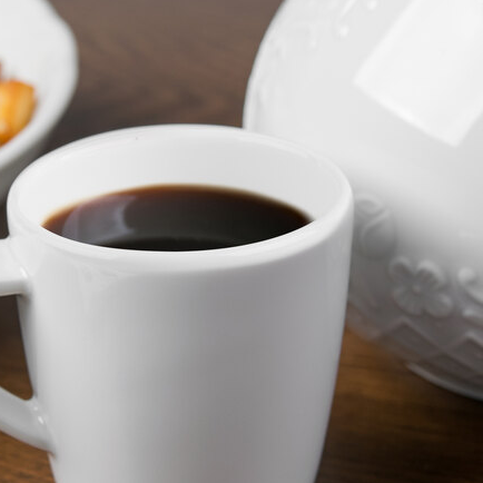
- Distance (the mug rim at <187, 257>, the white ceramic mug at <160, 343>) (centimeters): 2.3
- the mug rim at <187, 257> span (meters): 0.077
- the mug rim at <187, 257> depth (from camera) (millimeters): 345
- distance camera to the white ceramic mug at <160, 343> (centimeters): 35.6
